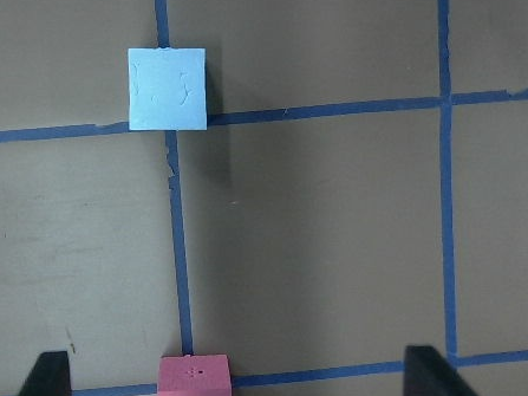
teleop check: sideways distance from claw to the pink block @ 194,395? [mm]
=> Something like 12 mm to the left.
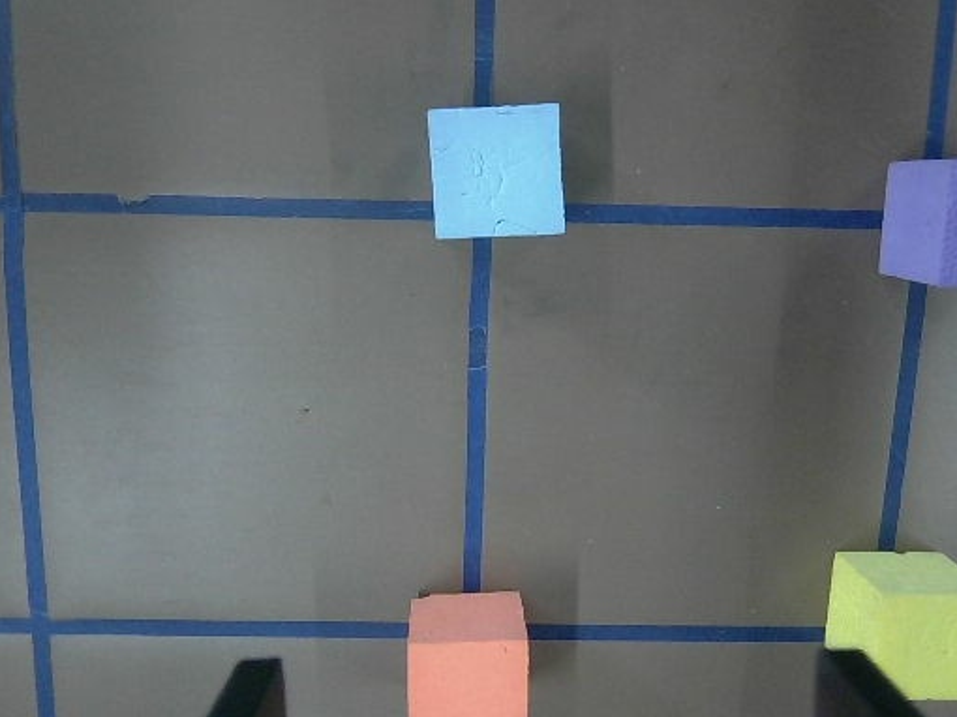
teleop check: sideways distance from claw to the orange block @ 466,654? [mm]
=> Something like 20 mm to the left.
